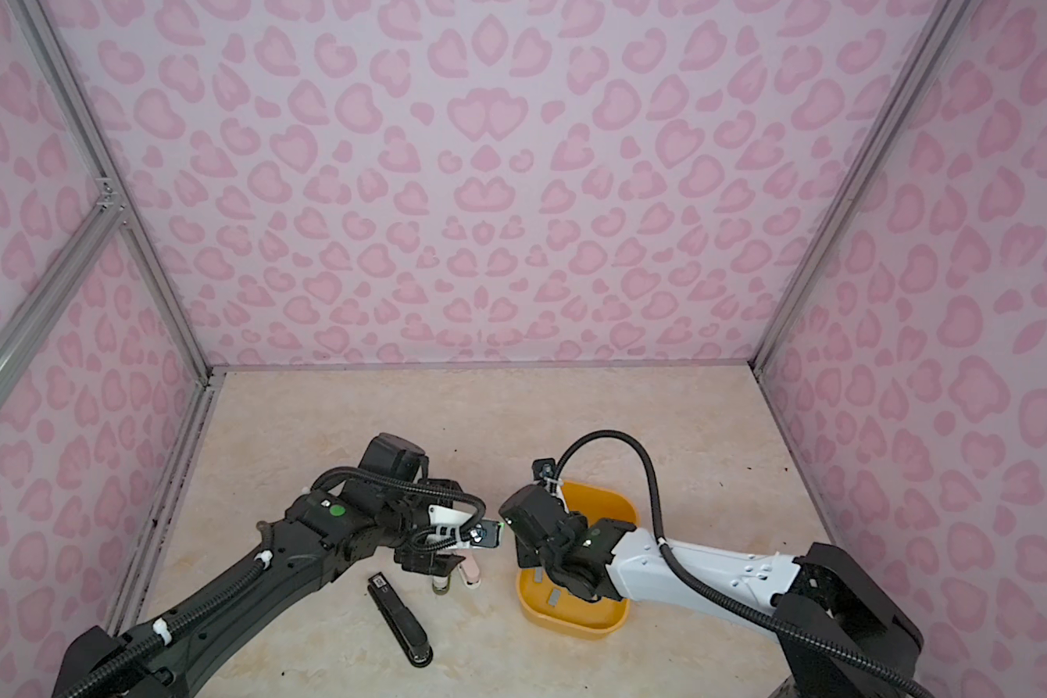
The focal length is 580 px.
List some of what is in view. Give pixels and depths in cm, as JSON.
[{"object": "black stapler", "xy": [408, 630], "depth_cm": 84.8}]
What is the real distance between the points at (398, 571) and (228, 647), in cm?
47.9
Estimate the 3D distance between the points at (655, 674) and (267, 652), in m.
0.57
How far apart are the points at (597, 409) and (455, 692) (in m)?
0.60
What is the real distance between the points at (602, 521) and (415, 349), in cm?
67.6
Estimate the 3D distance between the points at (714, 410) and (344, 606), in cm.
79.3
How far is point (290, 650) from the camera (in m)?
0.87
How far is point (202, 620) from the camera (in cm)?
46.0
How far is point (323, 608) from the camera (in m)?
0.92
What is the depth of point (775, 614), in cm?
45.9
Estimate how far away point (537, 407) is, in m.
1.17
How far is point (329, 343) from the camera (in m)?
1.23
